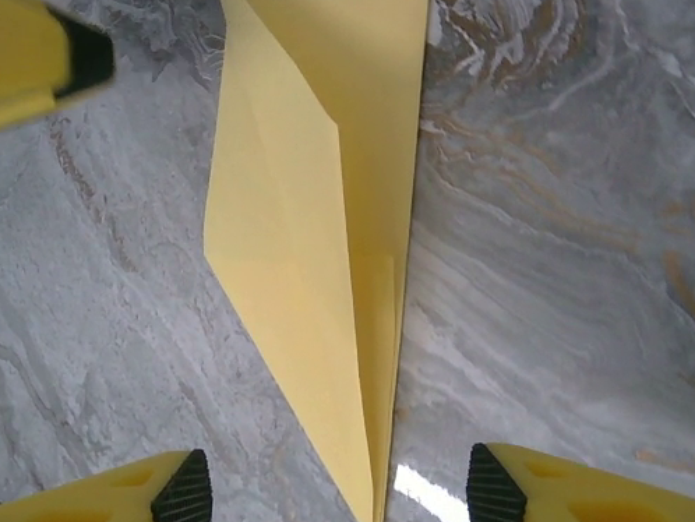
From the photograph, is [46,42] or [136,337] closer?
[46,42]

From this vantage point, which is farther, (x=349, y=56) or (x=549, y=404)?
(x=349, y=56)

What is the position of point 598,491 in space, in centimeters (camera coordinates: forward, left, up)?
(7.2, -3.3, -3.1)

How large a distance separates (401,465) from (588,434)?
0.057 metres

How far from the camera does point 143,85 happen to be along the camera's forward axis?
0.257 meters

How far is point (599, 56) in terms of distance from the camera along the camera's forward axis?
0.148 meters

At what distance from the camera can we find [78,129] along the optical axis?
285 mm

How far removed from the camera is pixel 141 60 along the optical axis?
0.259 metres

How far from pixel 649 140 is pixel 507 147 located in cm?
3.6

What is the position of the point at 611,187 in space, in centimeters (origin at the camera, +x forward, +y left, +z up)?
(14.4, -6.9, 1.9)

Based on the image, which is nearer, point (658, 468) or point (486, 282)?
point (658, 468)

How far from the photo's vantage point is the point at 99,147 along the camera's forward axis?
27.3cm

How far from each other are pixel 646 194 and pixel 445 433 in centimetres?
8.6

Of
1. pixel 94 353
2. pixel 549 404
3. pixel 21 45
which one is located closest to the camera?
pixel 21 45

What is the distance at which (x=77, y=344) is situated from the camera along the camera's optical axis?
0.895 feet

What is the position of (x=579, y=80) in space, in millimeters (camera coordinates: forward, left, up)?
(150, -63, 49)

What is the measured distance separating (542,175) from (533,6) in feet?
0.163

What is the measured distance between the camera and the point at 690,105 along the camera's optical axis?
0.446 ft

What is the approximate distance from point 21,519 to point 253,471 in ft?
0.478

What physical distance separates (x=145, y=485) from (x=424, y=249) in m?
0.115

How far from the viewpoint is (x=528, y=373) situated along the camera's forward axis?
0.500 feet

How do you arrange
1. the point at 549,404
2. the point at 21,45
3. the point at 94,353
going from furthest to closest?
1. the point at 94,353
2. the point at 549,404
3. the point at 21,45

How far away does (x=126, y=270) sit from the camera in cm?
25.4
